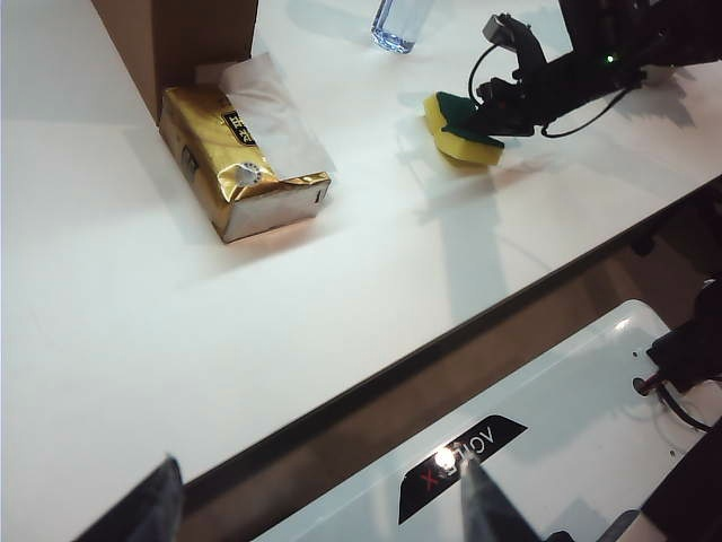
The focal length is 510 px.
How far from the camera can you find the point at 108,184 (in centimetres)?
44.8

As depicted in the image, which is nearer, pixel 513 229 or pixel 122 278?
pixel 122 278

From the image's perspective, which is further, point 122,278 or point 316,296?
point 316,296

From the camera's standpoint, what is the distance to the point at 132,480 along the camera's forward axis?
1.121 feet

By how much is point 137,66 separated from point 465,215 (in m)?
0.364

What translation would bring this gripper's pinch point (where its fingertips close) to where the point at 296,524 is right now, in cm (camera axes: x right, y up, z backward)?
(-4.3, -14.0, -26.9)

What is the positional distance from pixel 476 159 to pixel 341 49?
0.227 meters

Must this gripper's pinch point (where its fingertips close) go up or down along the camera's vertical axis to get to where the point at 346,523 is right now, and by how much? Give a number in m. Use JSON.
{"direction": "down", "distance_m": 0.144}

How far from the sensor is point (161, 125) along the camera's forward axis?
0.479 m

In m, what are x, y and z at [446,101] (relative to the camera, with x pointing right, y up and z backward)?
(0.090, 0.204, -0.610)

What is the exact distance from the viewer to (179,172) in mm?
479

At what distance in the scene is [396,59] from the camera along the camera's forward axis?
68.8 centimetres

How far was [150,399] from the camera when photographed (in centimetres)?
37.1

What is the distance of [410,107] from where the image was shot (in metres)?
0.644

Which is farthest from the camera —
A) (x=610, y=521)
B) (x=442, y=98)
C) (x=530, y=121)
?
(x=442, y=98)

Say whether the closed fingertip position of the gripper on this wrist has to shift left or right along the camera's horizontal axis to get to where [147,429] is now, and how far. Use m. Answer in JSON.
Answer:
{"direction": "left", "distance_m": 0.147}

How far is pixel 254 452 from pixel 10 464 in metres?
0.153

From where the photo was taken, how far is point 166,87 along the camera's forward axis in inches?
18.22

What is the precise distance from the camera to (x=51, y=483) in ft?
1.068

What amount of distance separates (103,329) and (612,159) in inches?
26.93

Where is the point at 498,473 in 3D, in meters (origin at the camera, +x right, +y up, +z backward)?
(0.107, -0.169, -0.432)

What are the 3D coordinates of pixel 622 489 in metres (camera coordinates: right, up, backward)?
(0.227, -0.196, -0.465)

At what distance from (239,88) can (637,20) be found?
1.183 feet

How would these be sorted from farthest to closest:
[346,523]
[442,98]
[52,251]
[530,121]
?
[442,98]
[530,121]
[52,251]
[346,523]

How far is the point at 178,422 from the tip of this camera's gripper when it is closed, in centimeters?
31.1

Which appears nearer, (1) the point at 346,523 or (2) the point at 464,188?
(1) the point at 346,523

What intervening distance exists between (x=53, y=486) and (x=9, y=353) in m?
0.097
